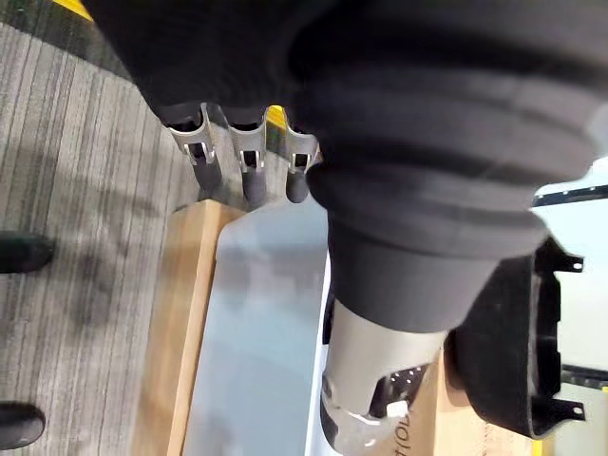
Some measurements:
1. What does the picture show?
A black and silver robotic hand and arm reach over a pale grey surface with a wooden edge, above a grey streaked floor.
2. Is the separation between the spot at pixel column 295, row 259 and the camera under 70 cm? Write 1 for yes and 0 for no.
1
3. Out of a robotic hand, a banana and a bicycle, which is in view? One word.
Hand
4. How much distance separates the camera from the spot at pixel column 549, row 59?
About 4.1 cm.
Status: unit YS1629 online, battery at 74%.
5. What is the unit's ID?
The unit's ID is YS1629.
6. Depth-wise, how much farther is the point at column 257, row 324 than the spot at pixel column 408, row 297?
Around 29.9 cm deeper.
